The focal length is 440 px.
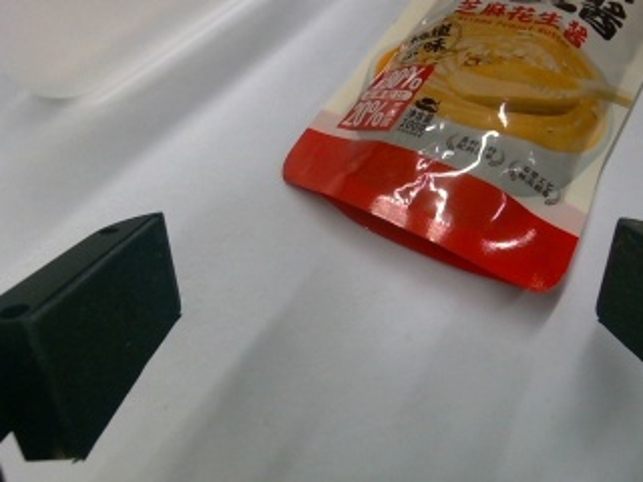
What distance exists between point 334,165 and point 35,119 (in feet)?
0.421

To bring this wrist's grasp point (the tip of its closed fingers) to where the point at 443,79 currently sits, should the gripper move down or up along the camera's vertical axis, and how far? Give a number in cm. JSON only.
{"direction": "up", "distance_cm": 5.2}

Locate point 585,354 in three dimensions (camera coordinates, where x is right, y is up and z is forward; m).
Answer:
(0.068, -0.029, 0.107)

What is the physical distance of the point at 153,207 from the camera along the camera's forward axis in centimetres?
15.2

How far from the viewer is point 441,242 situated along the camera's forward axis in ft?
0.374

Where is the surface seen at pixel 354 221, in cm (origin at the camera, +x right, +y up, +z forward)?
(1.1, 0.6, 13.7)

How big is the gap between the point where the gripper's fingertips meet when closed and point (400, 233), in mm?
20

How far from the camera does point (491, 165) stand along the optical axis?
116mm

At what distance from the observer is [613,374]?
0.104 meters

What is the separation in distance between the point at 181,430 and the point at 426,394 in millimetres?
64

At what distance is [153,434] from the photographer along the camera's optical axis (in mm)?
117

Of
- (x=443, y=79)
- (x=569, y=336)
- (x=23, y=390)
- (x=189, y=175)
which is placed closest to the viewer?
(x=23, y=390)

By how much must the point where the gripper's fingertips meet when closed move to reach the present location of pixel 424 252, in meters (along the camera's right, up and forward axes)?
(0.011, -0.001, 0.017)

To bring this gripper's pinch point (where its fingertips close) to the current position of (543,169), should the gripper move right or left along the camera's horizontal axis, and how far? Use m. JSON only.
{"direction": "right", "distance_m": 0.043}

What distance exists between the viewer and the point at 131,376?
0.078 meters

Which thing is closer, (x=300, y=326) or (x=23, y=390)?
(x=23, y=390)

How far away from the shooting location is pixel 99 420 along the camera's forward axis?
0.231ft

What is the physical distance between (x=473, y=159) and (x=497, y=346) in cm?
5.1

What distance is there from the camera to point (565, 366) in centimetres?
10.6

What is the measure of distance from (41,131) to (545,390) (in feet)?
0.647

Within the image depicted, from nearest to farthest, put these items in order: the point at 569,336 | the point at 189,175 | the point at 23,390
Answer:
the point at 23,390 → the point at 569,336 → the point at 189,175

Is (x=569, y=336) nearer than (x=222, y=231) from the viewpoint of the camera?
Yes

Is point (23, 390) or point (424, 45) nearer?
point (23, 390)

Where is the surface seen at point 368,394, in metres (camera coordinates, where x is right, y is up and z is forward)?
(0.012, -0.040, 0.112)

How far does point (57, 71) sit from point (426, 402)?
0.571 feet

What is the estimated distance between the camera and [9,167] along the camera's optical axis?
0.172 meters

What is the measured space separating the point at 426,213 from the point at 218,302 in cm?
6.6
